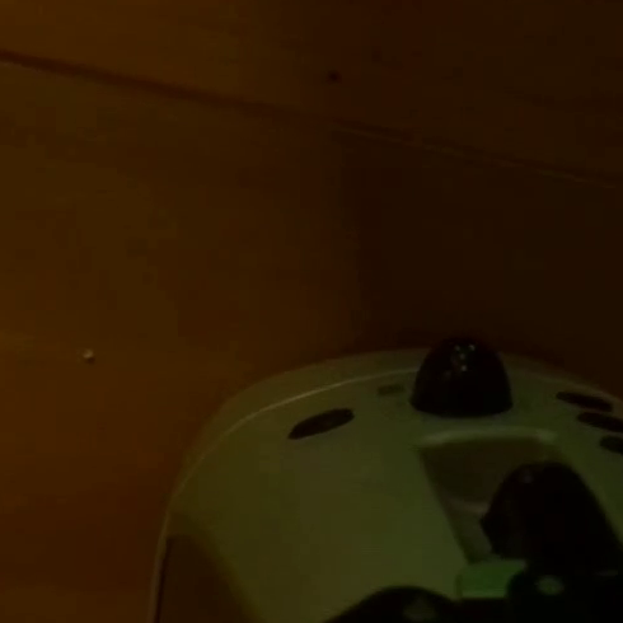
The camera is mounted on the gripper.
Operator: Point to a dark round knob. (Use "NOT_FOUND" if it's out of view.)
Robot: (x=463, y=380)
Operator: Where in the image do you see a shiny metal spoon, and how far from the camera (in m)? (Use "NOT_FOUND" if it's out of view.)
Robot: NOT_FOUND
